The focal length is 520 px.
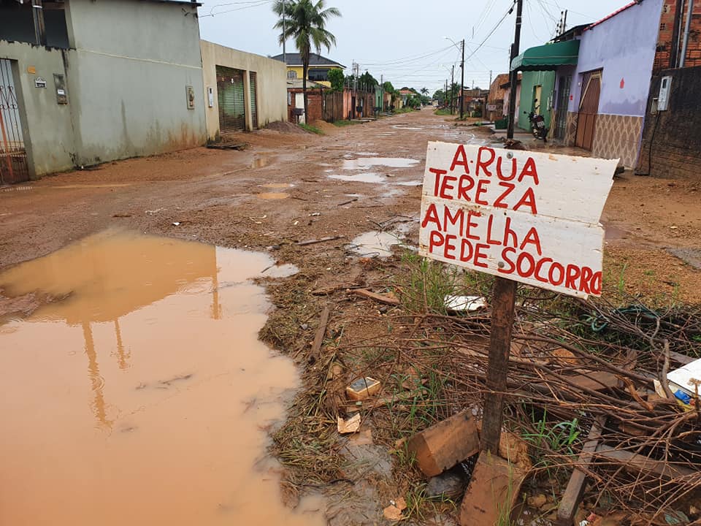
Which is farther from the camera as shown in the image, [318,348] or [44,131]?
[44,131]

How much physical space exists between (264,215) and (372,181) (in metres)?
4.02

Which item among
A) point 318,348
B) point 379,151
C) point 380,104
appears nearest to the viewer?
point 318,348

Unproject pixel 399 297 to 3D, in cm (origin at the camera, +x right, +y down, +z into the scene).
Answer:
(41, 29, 439)

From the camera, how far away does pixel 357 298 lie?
4.77m

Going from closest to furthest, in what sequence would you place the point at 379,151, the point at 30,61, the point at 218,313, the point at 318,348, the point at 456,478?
the point at 456,478
the point at 318,348
the point at 218,313
the point at 30,61
the point at 379,151

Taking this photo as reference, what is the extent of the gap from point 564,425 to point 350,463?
112cm

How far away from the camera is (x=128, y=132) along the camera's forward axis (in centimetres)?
1474

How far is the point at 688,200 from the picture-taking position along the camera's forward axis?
888 cm

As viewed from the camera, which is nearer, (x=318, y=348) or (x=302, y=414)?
(x=302, y=414)

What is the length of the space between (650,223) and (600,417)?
19.4ft

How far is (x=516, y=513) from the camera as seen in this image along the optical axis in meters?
2.36

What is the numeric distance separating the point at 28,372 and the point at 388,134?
25547 millimetres

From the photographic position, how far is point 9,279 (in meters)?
5.55

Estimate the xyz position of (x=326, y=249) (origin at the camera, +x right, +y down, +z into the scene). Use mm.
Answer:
(-292, -166, 6438)

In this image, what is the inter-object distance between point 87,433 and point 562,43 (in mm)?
18868

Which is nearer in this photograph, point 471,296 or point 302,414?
point 302,414

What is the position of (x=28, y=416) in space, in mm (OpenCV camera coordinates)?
(-2010, 958, 3266)

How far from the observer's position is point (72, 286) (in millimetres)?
5430

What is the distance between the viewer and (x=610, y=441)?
2.57 meters

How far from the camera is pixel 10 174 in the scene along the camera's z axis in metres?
11.1

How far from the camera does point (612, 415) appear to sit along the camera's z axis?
7.93 feet

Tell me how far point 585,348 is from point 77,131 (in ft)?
42.7
